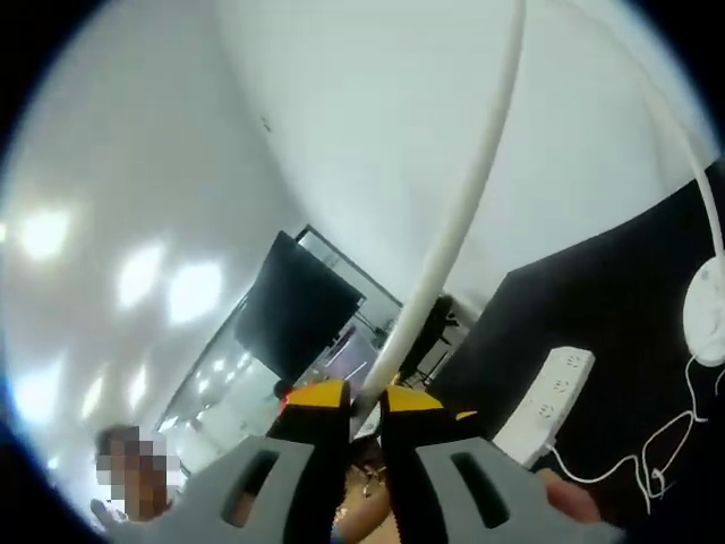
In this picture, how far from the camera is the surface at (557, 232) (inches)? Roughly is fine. 19 in.
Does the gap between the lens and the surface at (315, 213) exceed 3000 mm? No.
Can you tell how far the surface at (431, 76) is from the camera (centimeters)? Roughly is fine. 39 cm.
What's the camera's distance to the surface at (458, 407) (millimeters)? 504 mm.
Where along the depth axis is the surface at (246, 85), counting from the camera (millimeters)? 900 mm.
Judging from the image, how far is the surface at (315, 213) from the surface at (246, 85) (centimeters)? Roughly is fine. 136 cm.
